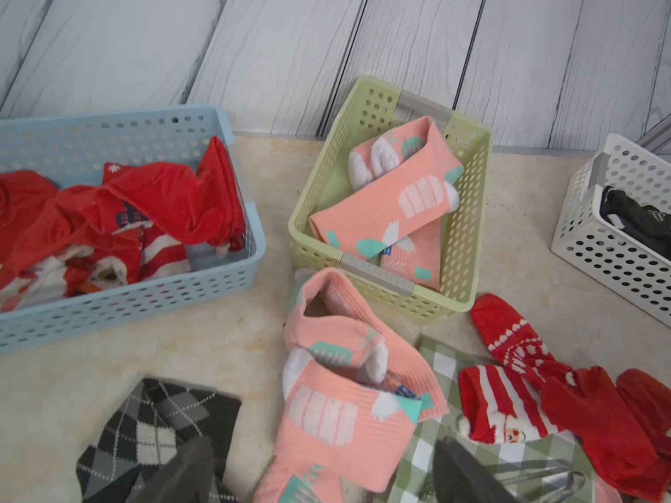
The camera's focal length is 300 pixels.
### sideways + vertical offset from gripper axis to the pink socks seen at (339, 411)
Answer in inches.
Go 0.9 inches right and 4.9 inches down.

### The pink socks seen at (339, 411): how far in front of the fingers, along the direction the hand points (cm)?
Close to 11.7 centimeters.

